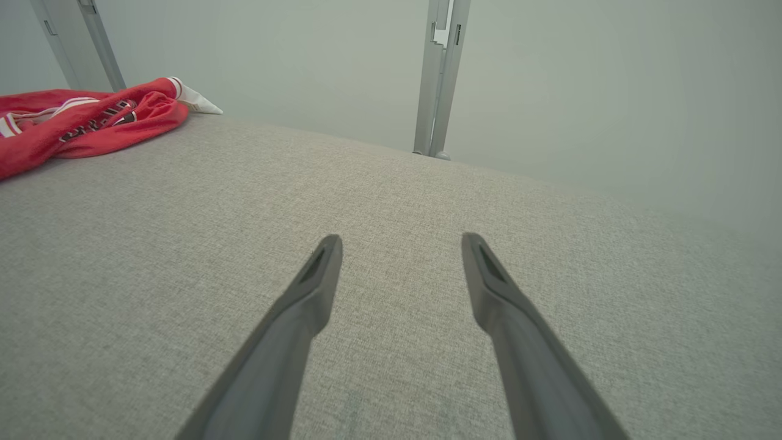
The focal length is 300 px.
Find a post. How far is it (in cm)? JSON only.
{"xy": [440, 74], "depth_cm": 57.6}
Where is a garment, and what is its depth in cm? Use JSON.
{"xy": [91, 118], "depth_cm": 32.0}
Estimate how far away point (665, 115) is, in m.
0.492
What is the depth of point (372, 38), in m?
0.572
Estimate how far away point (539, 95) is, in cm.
54.1
